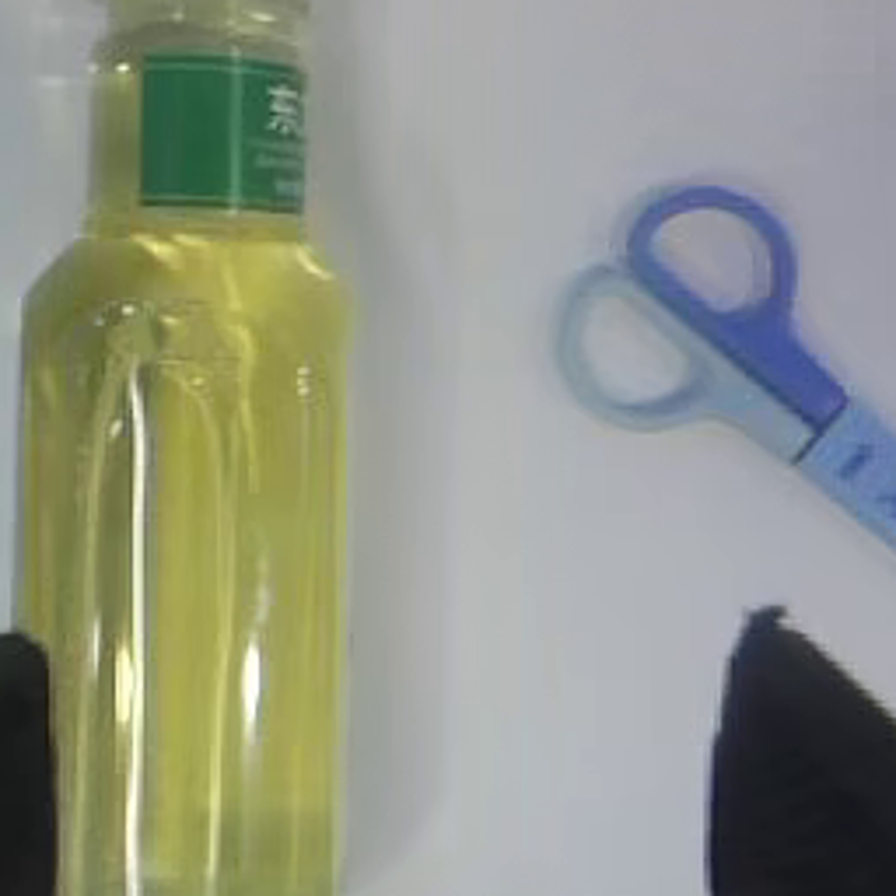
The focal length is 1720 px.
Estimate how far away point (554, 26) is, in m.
0.35
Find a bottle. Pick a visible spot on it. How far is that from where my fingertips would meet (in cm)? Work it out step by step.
Where the fingertips would meet: pixel (388, 749), depth ≈ 12.0 cm
Bottle: pixel (190, 565), depth ≈ 29.5 cm
Ahead = object depth - fingertip depth = 29.5 - 12.0 = 17.5 cm
Right of the fingertips ≈ -3.1 cm
Down from the fingertips ≈ 1.5 cm
Straight-line distance = √(ahead² + right² + down²) = √(17.5² + (-3.1)² + 1.5²) = 17.8 cm
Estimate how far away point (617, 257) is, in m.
0.35
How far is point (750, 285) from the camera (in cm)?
34.4
